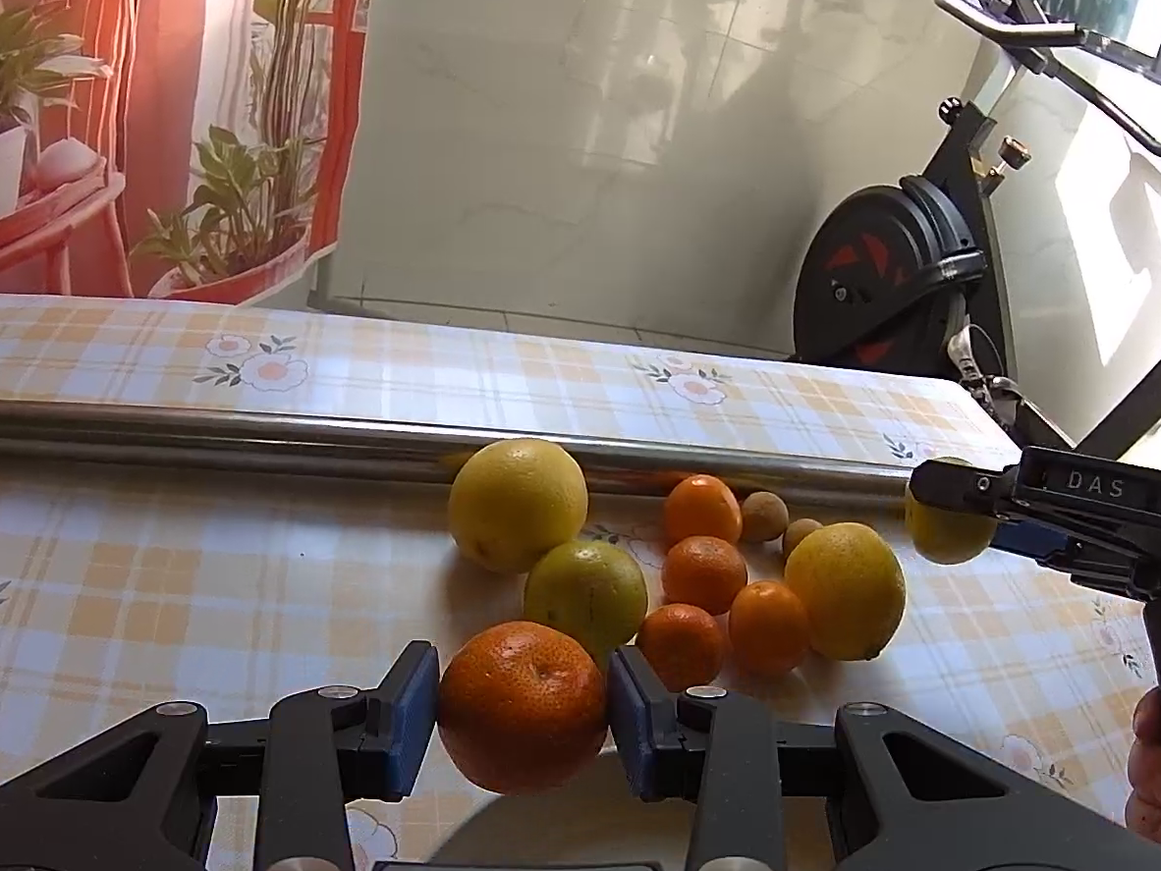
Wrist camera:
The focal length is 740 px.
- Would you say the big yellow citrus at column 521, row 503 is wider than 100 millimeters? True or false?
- False
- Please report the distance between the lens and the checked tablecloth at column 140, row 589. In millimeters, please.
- 264 millimeters
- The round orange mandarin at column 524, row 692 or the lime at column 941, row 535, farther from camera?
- The lime
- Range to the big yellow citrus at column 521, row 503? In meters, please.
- 0.29 meters
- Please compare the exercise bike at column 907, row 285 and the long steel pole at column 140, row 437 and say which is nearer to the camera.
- The long steel pole
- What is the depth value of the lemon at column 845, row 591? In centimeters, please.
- 29 centimeters
